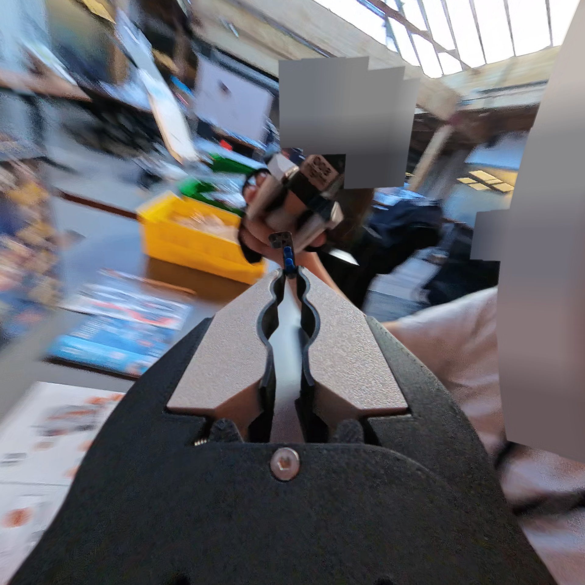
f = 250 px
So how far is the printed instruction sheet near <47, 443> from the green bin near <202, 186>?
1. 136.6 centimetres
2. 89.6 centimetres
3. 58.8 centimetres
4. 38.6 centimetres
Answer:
2. 89.6 centimetres
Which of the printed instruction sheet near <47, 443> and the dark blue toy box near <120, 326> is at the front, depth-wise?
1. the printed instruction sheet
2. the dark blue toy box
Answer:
1. the printed instruction sheet
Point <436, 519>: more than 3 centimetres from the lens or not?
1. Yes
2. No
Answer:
1. Yes
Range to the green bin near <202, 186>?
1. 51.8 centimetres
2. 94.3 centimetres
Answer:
2. 94.3 centimetres
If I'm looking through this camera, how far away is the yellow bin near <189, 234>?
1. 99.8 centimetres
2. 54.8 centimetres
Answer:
2. 54.8 centimetres
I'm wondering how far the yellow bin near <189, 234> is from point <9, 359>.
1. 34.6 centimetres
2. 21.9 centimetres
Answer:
1. 34.6 centimetres
